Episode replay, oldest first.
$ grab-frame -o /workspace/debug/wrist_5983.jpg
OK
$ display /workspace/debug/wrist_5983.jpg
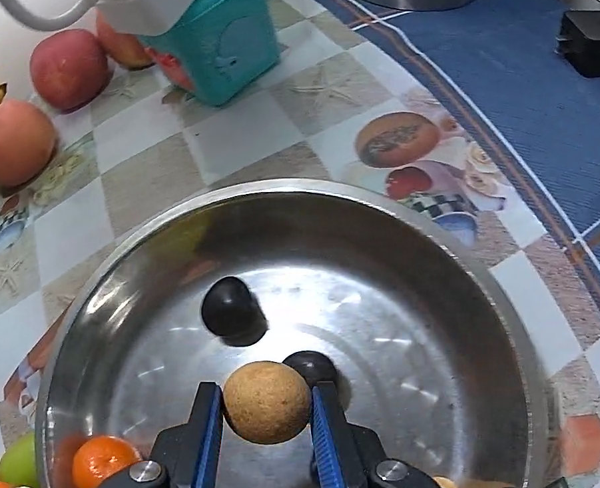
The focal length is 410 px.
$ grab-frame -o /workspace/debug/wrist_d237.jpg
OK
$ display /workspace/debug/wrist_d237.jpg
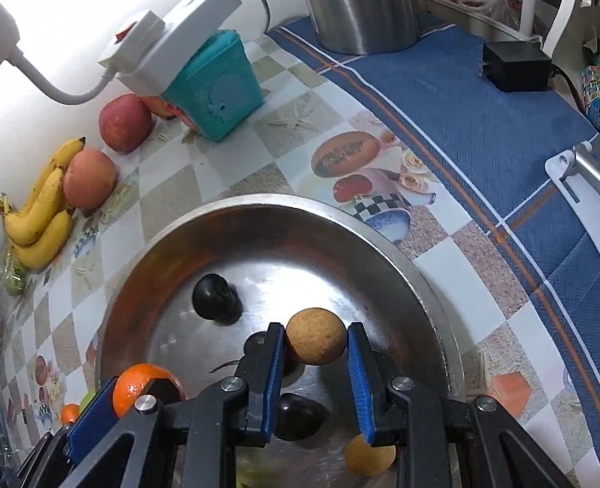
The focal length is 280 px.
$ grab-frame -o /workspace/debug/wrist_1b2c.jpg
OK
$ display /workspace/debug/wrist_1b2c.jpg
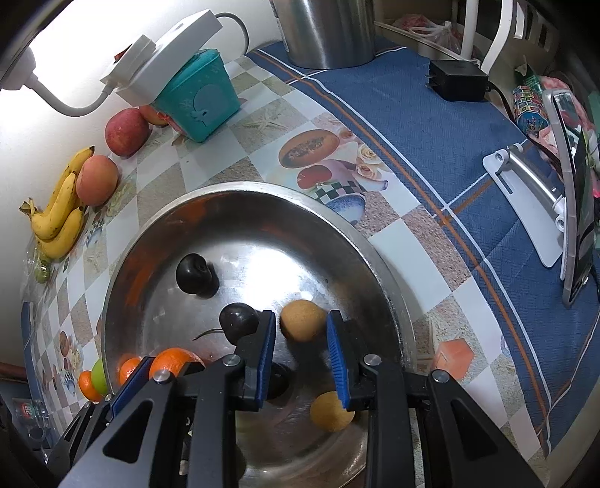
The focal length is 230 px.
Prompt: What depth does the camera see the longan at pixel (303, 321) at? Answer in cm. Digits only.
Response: 11.1

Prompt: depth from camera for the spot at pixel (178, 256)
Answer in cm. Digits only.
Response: 16.9

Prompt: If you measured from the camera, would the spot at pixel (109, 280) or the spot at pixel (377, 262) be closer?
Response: spot at pixel (377, 262)

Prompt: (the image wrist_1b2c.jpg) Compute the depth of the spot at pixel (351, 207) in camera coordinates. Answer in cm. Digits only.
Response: 15.4

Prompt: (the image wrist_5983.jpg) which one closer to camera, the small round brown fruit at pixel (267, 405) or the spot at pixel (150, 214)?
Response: small round brown fruit at pixel (267, 405)

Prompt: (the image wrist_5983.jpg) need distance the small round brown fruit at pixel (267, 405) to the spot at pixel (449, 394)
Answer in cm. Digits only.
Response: 10.0

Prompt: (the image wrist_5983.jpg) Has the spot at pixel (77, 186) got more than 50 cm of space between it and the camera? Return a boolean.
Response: false

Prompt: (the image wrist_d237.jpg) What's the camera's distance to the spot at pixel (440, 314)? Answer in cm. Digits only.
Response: 11.1

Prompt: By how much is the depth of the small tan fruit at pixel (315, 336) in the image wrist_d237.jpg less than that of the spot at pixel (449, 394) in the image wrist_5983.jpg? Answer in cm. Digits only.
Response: 5.7

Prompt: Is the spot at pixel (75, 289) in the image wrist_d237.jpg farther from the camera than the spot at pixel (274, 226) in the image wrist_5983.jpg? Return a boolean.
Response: true

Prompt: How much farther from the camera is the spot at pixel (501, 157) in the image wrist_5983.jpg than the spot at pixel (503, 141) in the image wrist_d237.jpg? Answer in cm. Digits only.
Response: 5.0

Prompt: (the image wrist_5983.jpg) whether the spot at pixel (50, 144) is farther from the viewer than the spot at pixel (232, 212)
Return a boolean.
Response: true

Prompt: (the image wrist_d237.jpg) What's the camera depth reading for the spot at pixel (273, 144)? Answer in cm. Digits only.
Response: 22.5

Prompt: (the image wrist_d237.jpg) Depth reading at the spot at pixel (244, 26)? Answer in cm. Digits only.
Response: 31.3

